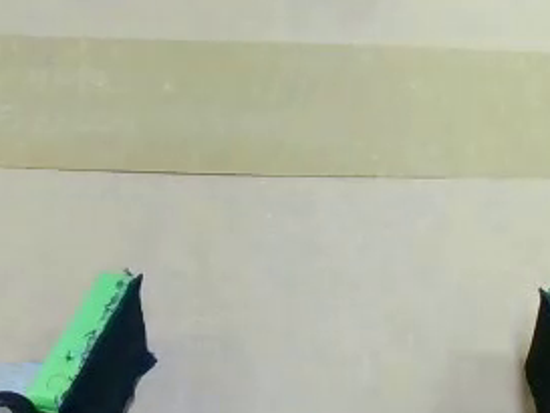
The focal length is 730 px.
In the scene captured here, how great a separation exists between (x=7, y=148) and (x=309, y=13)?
98 mm

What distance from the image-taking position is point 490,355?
15.0 centimetres

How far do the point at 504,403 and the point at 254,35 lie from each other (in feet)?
0.407

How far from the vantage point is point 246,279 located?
0.521 ft

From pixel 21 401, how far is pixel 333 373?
0.223ft

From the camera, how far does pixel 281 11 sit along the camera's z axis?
215 mm

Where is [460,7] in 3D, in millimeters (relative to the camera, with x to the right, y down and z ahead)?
(59, -62, 220)

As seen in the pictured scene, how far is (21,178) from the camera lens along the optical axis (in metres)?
0.176

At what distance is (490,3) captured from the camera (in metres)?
0.222

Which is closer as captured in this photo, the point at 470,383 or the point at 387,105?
the point at 470,383

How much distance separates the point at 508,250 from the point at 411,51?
7.1cm

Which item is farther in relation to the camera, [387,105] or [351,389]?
[387,105]

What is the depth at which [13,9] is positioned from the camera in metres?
0.212

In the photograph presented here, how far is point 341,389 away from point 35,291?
0.068m

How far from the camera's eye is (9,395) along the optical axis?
100 millimetres

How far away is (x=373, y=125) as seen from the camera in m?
0.191

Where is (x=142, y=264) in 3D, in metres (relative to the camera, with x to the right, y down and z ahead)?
(-0.030, 0.013, 0.163)

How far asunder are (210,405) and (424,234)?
6.4 centimetres

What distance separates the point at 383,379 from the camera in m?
0.146

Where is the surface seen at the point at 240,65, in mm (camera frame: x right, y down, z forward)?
(-10, -39, 202)
